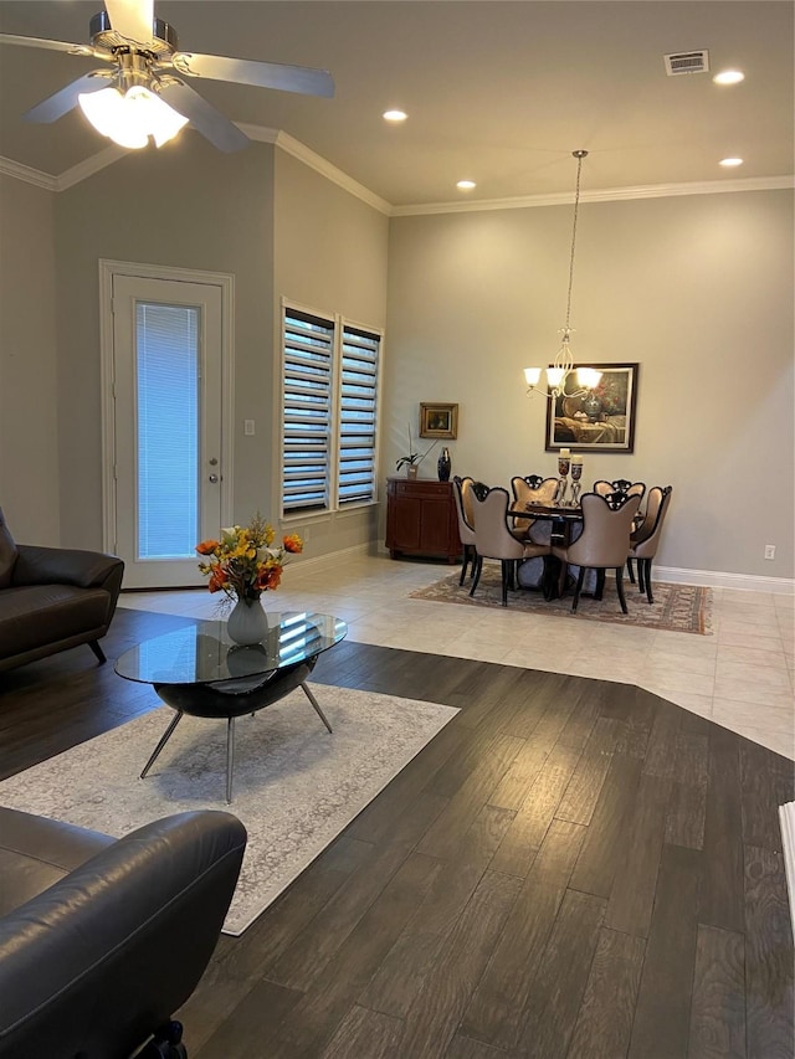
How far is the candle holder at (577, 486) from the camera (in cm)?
634.0
